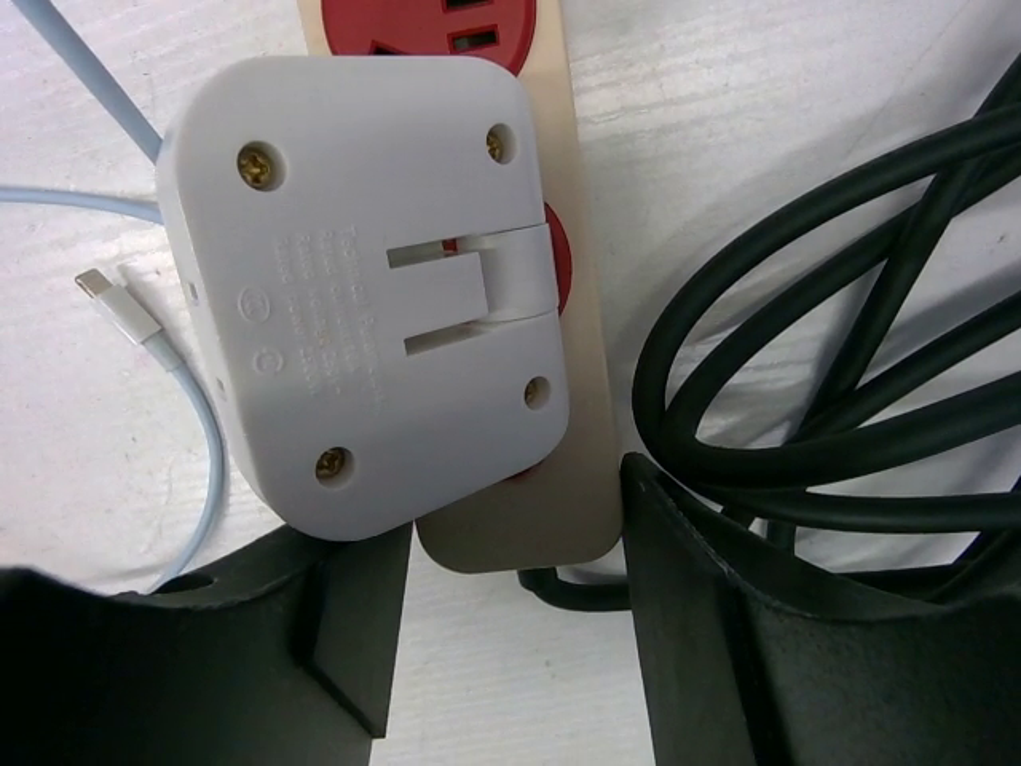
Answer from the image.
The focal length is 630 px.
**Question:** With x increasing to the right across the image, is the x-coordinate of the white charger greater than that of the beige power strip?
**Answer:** no

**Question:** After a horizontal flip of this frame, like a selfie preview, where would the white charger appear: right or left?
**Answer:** right

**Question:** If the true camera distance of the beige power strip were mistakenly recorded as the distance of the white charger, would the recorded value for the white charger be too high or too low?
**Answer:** too high

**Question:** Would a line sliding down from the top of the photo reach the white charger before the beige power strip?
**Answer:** yes

